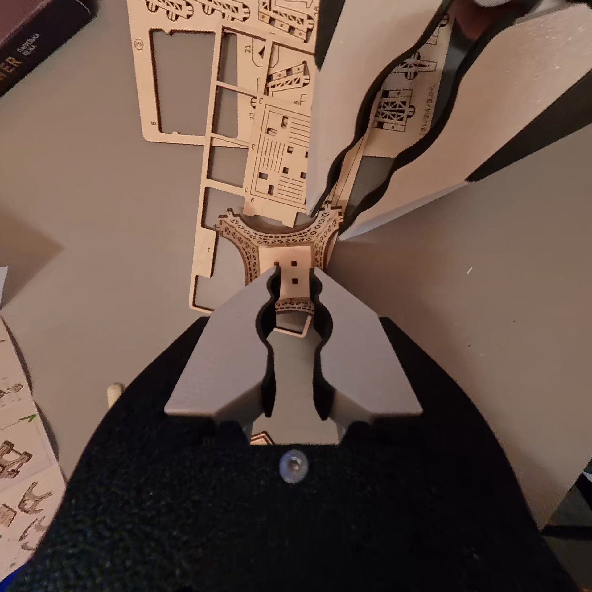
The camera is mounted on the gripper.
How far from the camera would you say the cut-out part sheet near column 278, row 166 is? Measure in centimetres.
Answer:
Roughly 14.9 centimetres.
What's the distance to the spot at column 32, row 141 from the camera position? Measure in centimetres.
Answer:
The depth is 15.5 centimetres.
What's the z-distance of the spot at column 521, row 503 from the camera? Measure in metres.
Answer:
It's roughly 0.048 metres from the lens.
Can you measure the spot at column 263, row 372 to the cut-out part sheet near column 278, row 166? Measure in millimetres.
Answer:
Roughly 126 millimetres in a straight line.
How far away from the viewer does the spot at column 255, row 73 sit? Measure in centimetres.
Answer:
13.6 centimetres from the camera.
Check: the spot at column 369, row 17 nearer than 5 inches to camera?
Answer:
yep
